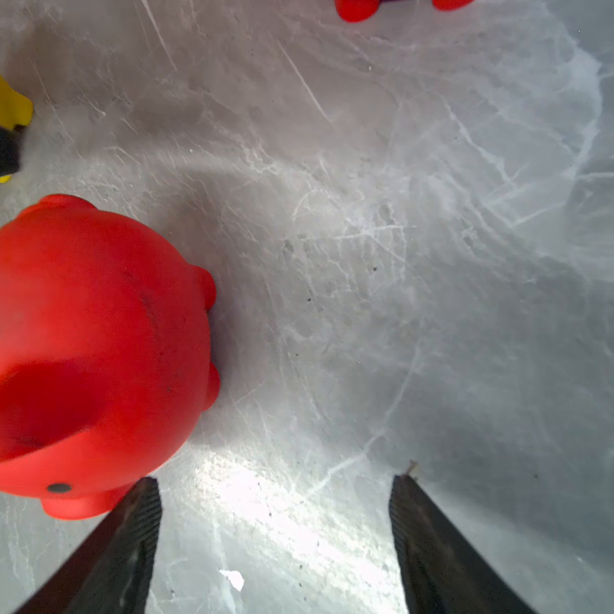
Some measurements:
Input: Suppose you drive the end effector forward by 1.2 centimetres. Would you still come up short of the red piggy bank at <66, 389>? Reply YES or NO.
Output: YES
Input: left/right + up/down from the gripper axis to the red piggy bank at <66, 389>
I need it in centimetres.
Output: 6.8 centimetres left and 1.5 centimetres up
